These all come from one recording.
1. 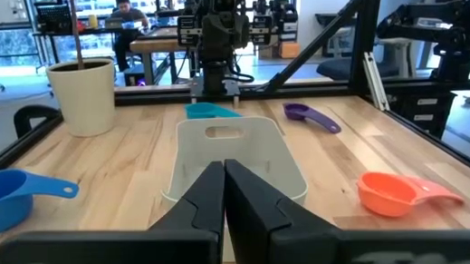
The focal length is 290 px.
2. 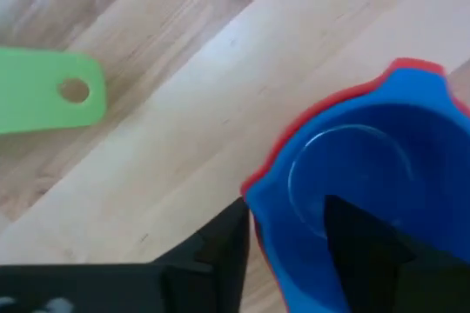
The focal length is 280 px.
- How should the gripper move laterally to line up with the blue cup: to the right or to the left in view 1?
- left
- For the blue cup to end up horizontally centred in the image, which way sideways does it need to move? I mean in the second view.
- left
